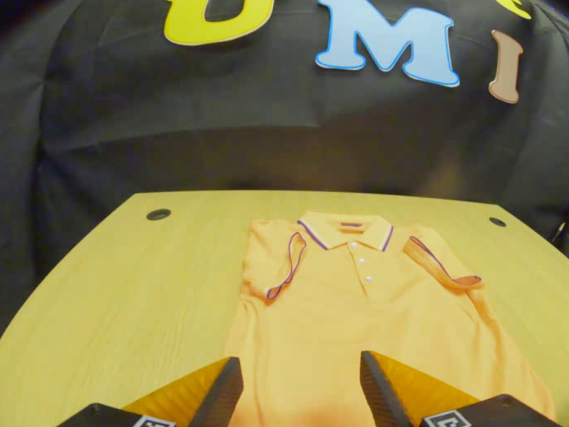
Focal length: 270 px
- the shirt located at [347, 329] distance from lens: 256 millimetres
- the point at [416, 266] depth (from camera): 367 millimetres
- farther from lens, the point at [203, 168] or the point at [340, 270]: The point at [203, 168]
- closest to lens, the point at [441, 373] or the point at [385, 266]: The point at [441, 373]
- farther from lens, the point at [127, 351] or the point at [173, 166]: The point at [173, 166]
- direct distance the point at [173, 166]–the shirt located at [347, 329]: 637 millimetres
